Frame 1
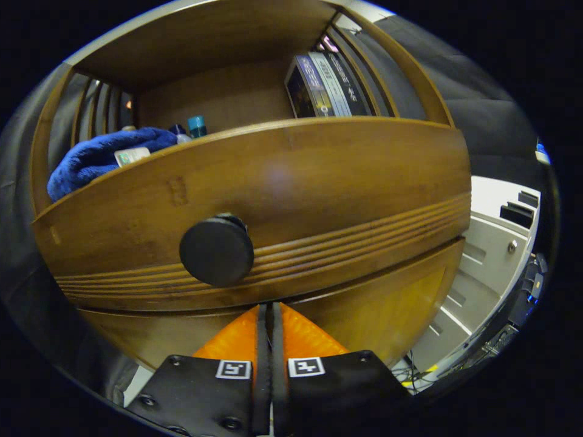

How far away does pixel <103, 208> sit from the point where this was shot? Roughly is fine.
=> The depth is 106 millimeters.
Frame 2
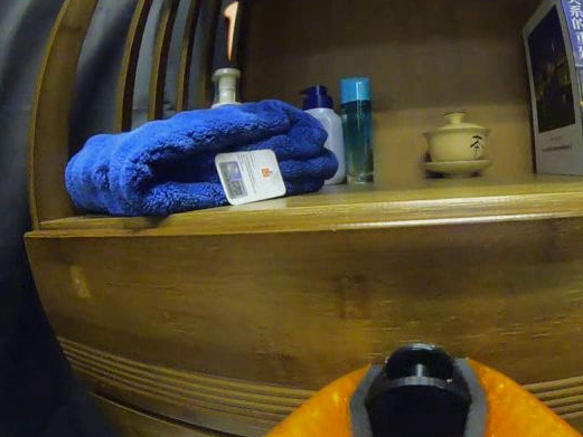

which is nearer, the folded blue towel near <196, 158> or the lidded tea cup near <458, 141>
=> Looks like the folded blue towel.
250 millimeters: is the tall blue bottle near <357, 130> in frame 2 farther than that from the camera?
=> yes
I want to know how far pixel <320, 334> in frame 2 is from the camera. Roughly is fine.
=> Approximately 151 millimeters.
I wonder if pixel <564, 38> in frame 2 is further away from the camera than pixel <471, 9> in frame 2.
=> no
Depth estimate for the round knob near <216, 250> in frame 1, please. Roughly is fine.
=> Around 94 millimeters.
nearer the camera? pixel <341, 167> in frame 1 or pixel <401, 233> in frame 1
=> It looks like pixel <341, 167> in frame 1 is nearer.
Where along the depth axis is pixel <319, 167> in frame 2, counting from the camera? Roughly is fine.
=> About 287 millimeters.
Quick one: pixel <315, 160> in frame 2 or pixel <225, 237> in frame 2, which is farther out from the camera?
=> The farther one is pixel <315, 160> in frame 2.
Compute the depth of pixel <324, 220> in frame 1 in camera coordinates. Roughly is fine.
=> Roughly 142 millimeters.
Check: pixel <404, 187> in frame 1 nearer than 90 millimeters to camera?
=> no
